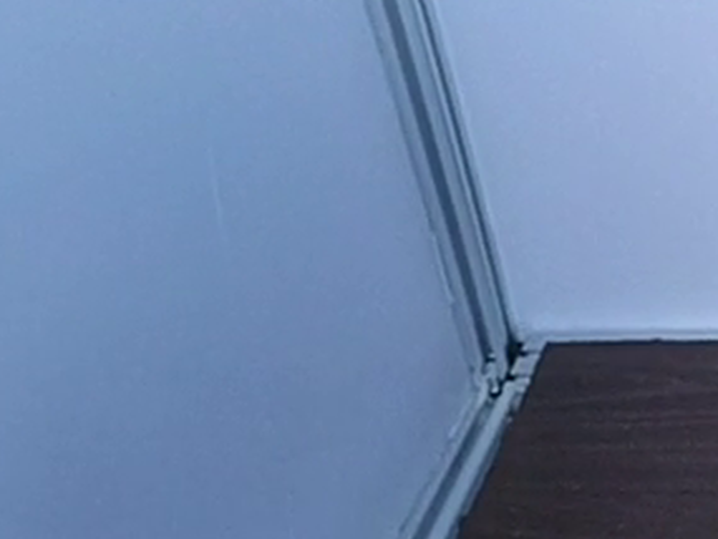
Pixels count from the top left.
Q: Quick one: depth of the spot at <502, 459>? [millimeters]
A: Close to 473 mm.
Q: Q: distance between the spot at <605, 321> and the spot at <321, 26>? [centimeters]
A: My estimate is 28.7 cm.
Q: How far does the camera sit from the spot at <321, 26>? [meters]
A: Its depth is about 0.457 m.
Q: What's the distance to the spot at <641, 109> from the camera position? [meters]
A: Approximately 0.498 m.
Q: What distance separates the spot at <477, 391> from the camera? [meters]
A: 0.566 m.
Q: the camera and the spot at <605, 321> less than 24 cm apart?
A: no
